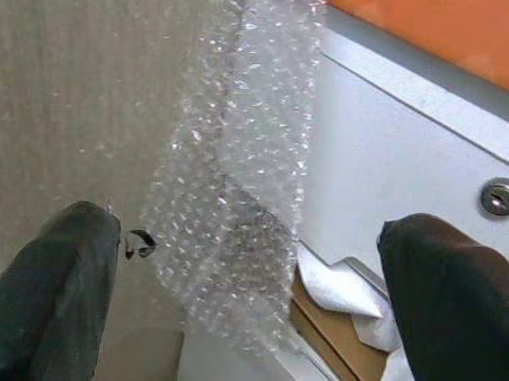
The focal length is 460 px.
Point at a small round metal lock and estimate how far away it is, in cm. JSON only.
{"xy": [502, 195], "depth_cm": 24.0}
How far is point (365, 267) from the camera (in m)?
0.330
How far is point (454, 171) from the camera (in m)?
0.254
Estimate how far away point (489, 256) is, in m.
0.074
